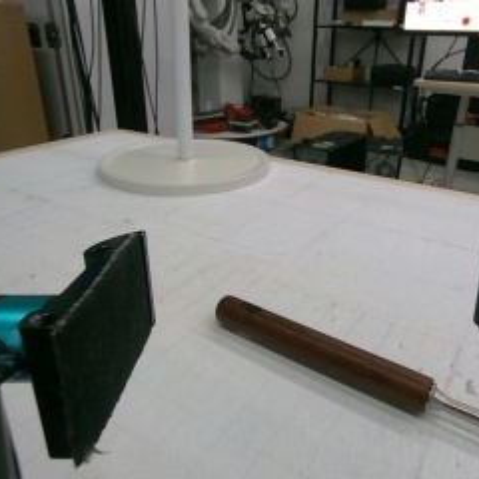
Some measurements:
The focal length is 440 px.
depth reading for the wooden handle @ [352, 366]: 21.2 centimetres
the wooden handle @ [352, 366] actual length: 12.1 centimetres
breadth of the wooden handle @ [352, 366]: 1.8 centimetres
